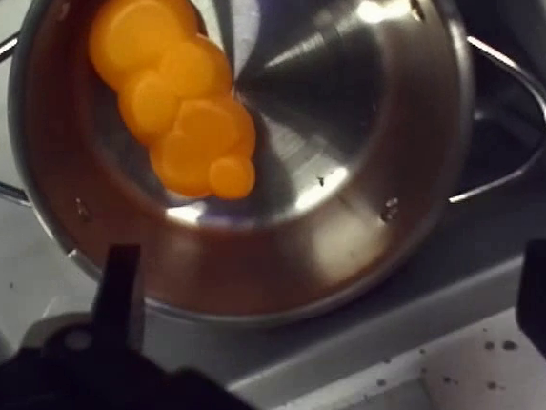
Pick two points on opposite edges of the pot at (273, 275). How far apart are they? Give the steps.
Actual span ≈ 12.3 cm
Edges: (9, 97), (473, 97)
Apparent span = 473 - 9 = 464 px
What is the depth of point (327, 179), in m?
0.208
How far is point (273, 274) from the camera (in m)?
0.210
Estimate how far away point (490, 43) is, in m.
0.191
